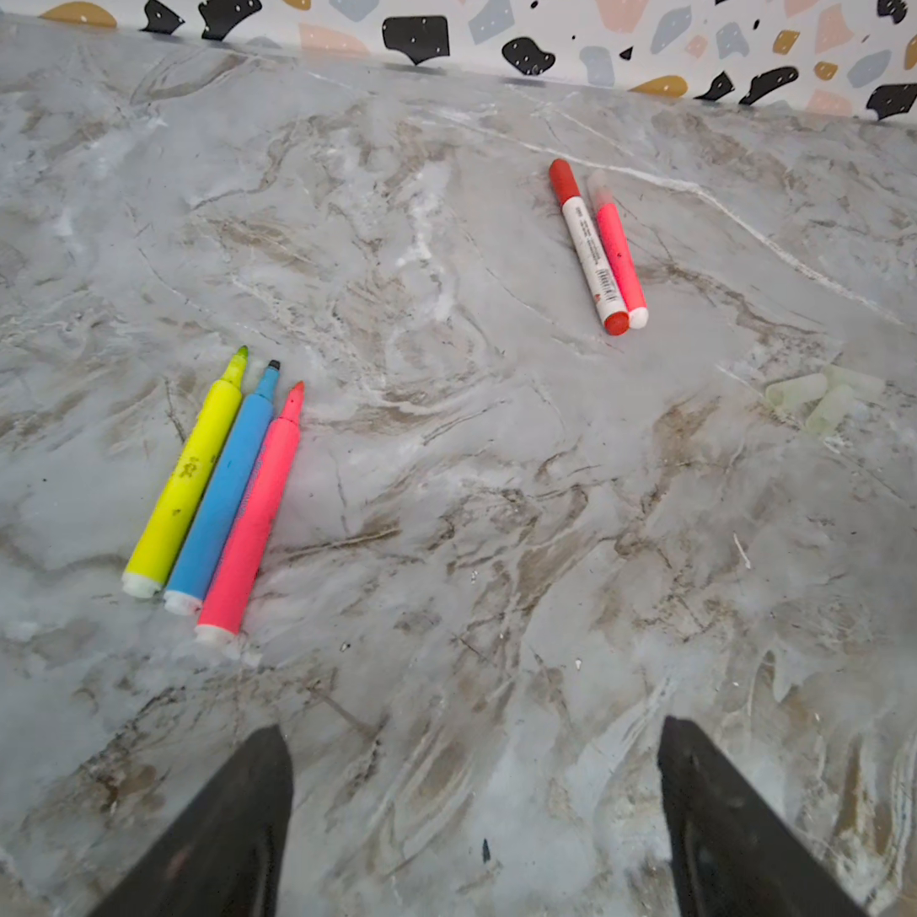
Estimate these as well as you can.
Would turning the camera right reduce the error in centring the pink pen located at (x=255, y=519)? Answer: no
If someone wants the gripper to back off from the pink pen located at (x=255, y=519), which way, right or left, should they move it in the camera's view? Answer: right
